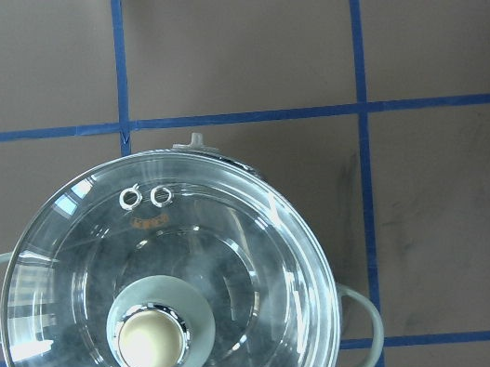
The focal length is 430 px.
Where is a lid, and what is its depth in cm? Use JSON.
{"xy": [140, 287], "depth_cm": 27.2}
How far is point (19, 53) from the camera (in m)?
0.443
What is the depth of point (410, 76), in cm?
43.0
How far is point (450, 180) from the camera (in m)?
0.430
